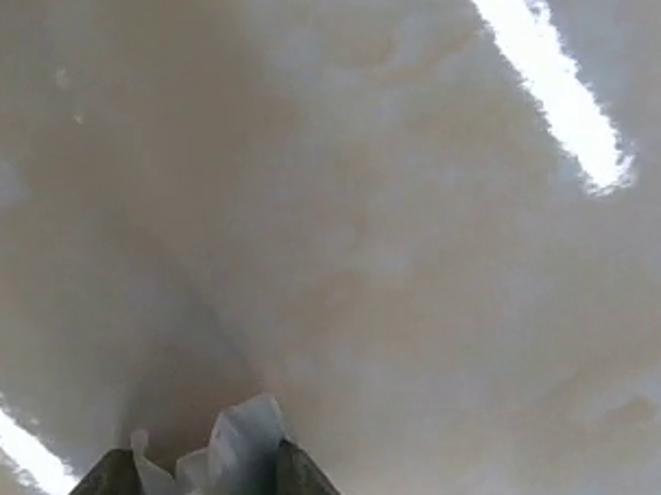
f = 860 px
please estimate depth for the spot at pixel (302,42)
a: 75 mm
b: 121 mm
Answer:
b
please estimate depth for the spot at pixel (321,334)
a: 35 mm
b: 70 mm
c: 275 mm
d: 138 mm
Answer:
d
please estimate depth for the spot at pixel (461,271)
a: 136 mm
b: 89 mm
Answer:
a
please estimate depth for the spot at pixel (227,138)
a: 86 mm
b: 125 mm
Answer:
b
